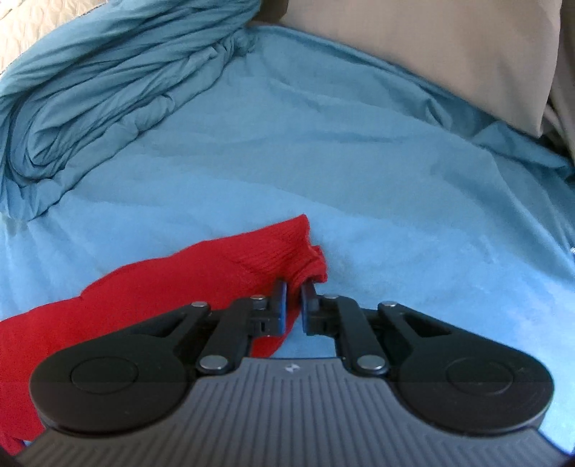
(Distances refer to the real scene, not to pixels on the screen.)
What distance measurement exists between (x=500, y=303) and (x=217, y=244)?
0.19m

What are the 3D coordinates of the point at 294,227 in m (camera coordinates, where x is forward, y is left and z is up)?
(0.151, -0.001, 0.002)

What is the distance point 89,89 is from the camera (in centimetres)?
21.5

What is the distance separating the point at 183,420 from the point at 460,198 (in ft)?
0.75

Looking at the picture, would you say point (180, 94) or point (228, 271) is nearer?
point (228, 271)

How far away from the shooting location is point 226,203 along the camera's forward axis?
7.80 inches

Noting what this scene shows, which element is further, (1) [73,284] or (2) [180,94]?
(2) [180,94]

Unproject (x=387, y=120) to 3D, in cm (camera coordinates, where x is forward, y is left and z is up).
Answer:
(23.8, -9.4, 10.9)

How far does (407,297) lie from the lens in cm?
15.0

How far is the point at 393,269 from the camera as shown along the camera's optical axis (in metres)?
0.16

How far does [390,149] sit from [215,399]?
236 mm

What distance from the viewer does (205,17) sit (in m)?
0.30

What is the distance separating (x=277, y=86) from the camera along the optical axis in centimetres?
30.3

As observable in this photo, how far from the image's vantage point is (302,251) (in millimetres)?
141

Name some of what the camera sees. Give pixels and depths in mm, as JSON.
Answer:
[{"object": "blue bed", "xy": [377, 172], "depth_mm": 211}, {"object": "red sleeve", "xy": [251, 259], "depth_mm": 138}]

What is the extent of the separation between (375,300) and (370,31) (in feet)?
1.16

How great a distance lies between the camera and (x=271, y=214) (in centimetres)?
18.8

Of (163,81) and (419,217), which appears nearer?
(419,217)
